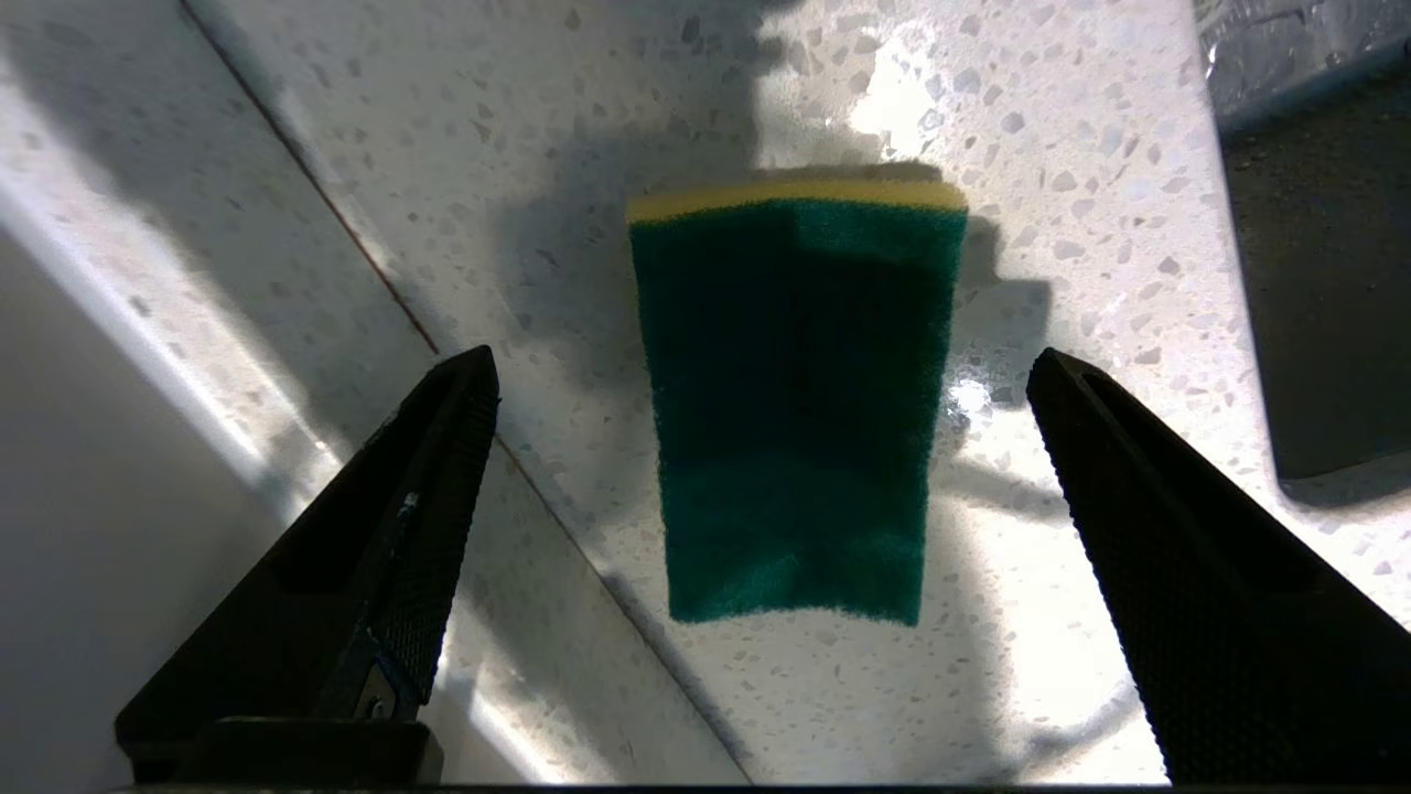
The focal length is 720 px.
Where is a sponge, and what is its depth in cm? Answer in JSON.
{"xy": [796, 271], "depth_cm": 13.4}
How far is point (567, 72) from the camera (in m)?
0.127
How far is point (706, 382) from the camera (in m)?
0.145
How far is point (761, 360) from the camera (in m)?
0.142
